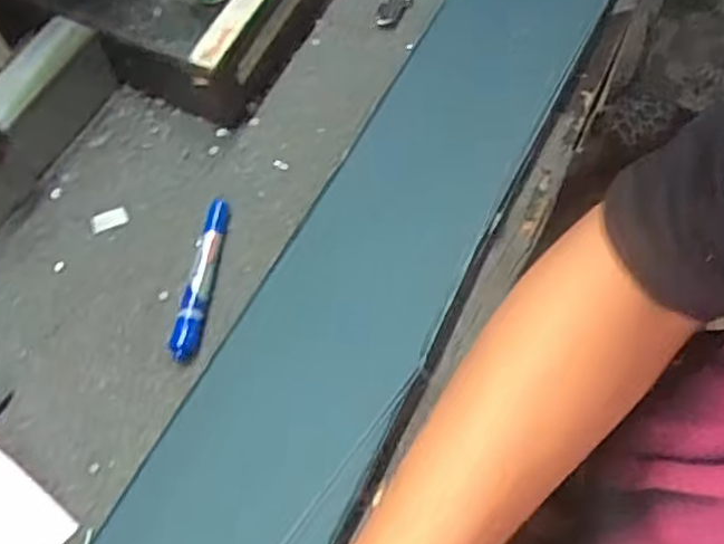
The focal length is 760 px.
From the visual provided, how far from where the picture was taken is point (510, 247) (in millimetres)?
647

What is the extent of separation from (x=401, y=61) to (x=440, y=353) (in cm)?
30.1

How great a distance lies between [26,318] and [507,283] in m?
0.380

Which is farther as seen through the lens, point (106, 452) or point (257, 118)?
point (257, 118)

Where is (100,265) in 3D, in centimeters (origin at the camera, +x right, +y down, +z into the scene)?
(-20.6, -0.7, 63.0)

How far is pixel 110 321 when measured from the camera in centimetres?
61.2

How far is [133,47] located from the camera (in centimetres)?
62.1

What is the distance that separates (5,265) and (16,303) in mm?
36

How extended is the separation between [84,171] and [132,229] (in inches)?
2.62

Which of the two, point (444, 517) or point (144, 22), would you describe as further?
point (144, 22)

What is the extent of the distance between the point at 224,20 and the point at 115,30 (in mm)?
89

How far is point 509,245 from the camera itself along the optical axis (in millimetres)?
648

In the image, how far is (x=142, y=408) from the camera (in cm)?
58.6

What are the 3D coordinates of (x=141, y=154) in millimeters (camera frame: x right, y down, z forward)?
(-185, -101, 659)

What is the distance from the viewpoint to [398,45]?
72.8 cm

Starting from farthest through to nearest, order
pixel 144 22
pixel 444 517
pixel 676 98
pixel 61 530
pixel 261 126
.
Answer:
pixel 676 98 > pixel 261 126 > pixel 144 22 > pixel 61 530 > pixel 444 517

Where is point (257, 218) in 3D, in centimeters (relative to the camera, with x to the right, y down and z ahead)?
(-8.6, -4.6, 64.7)

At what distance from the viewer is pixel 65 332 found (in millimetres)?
605

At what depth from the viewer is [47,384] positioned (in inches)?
23.10

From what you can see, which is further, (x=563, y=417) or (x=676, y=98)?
(x=676, y=98)

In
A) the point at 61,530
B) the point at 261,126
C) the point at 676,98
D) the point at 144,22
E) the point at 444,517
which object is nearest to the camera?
the point at 444,517

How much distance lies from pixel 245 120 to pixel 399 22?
181 millimetres

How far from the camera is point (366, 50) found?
2.368 feet
